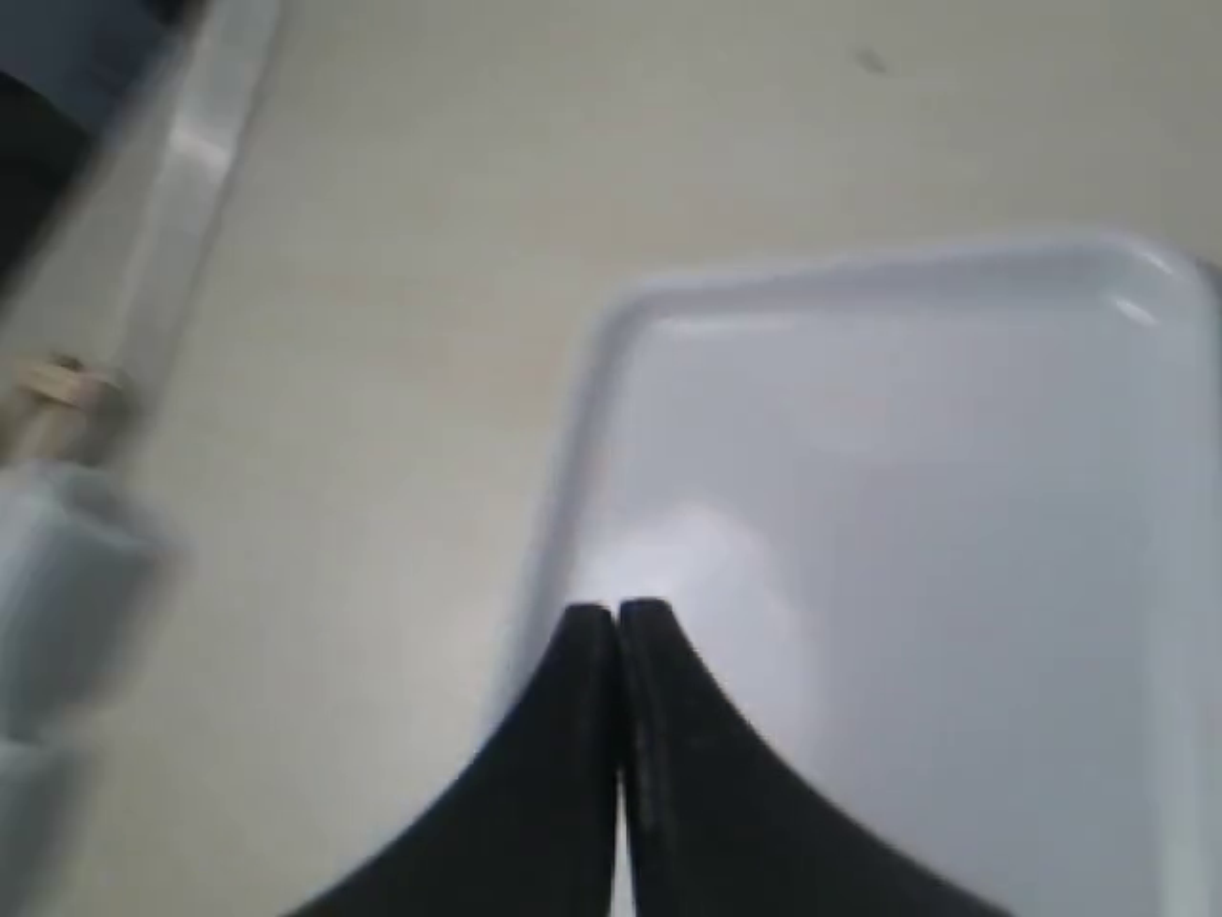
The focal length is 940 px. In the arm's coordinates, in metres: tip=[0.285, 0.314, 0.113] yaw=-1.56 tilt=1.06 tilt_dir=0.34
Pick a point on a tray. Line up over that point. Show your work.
Tray: at (917, 495)
Going straight down, the gripper lands at: (907, 875)
Error right in the picture ≈ 0.021 m
Error up in the picture ≈ 0.096 m
Picture right, in the arm's axes = (cos(yaw), sin(yaw)) = (cos(-1.56), sin(-1.56)) = (0.011, -1.000)
Picture up, in the arm's axes = (-sin(yaw), cos(yaw)) = (1.000, 0.011)
Move = error right * picture right + error up * picture up = 0.021 * (0.011, -1.000) + 0.096 * (1.000, 0.011) = (0.096, -0.020) m
Target = tip + move = (0.285, 0.314) + (0.096, -0.020) = (0.381, 0.294) m
Distance to move = sqrt(0.096^2 + (-0.020)^2) = 0.098 m
Lined up already (within 0.02 m)? 0.098 >= 0.02, so no
